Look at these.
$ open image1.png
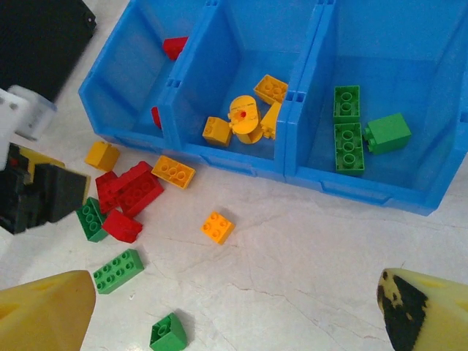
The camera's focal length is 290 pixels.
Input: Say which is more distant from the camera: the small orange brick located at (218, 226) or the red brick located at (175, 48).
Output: In this photo, of the small orange brick located at (218, 226) and the red brick located at (175, 48), the more distant one is the red brick.
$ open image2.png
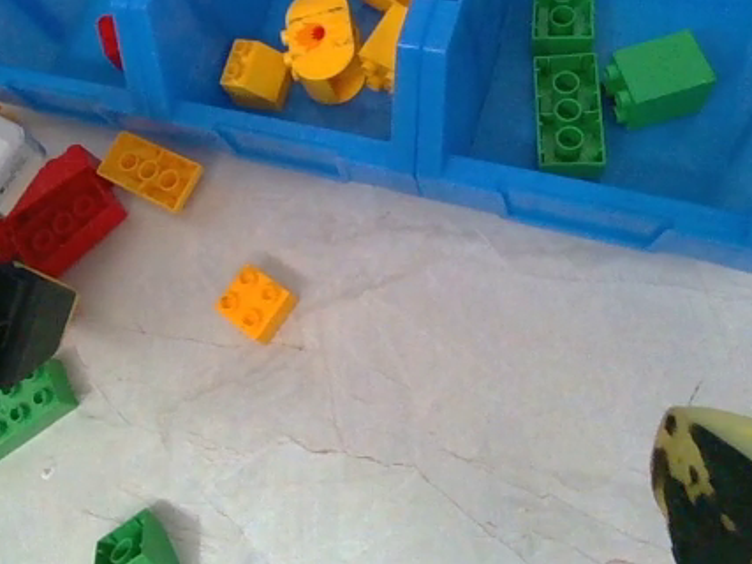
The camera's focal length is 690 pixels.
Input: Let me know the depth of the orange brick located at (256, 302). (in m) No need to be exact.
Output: The image puts the orange brick located at (256, 302) at a depth of 0.37 m.
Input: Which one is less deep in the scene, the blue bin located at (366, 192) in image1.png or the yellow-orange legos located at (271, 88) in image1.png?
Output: For the blue bin located at (366, 192) in image1.png versus the yellow-orange legos located at (271, 88) in image1.png, closer to the camera is the blue bin.
